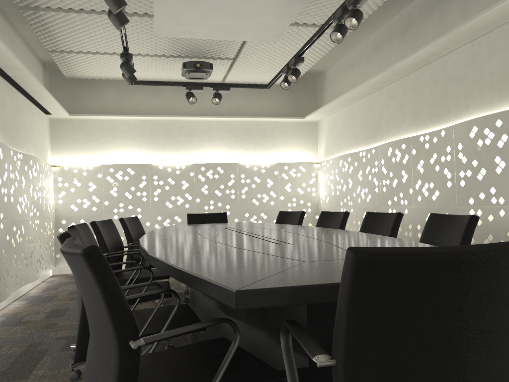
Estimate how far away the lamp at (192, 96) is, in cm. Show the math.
Endpoints: (193, 85), (193, 104)
Physical size: about 19.5 cm
Size in pixels = 104 - 85 = 19 px
Focal length: about 440 px
Depth = focal length * physical size / size in pixels = 440 * 19.5 / 19 = 451.6 cm
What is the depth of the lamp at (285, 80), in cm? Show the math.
Endpoints: (287, 63), (285, 89)
Physical size: about 24.0 cm
Size in pixels = sqrt((287 - 285)^2 + (89 - 63)^2) = 26 px
Depth = focal length * physical size / size in pixels = 440 * 24.0 / 26 = 406.2 cm
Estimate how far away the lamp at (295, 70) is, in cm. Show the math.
Endpoints: (298, 56), (292, 83)
Physical size: about 23.6 cm
Size in pixels = sqrt((298 - 292)^2 + (83 - 56)^2) = 28 px
Depth = focal length * physical size / size in pixels = 440 * 23.6 / 28 = 370.9 cm
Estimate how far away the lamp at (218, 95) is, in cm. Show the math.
Endpoints: (212, 88), (230, 88)
Physical size: about 18.2 cm
Size in pixels = 230 - 212 = 18 px
Depth = focal length * physical size / size in pixels = 440 * 18.2 / 18 = 444.9 cm
